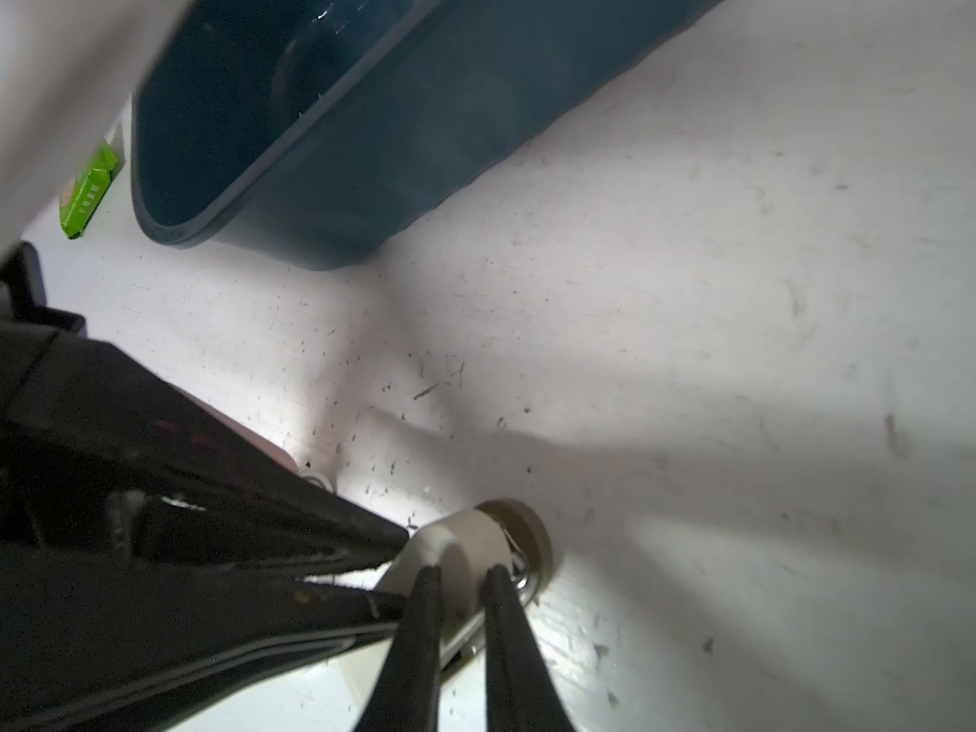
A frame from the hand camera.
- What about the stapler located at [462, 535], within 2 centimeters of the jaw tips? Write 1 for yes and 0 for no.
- 1
